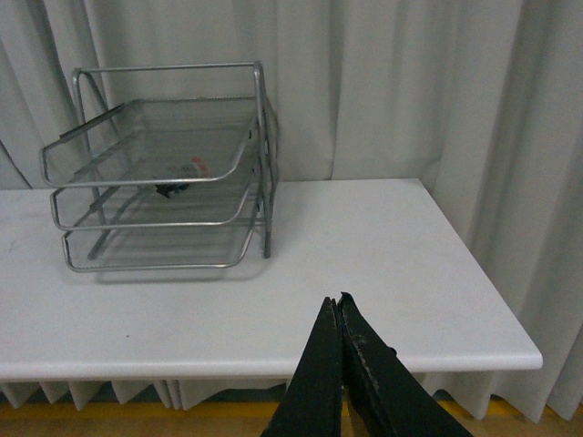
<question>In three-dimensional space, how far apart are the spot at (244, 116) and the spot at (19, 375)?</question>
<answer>477 millimeters</answer>
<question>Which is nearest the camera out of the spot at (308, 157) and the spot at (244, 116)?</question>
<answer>the spot at (244, 116)</answer>
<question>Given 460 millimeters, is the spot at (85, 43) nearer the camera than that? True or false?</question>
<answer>false</answer>
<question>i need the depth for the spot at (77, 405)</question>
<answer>996 millimeters</answer>
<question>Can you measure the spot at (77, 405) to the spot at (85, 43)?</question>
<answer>933 millimeters</answer>
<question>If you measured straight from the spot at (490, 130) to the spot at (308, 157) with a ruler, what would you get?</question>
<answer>345 millimeters</answer>
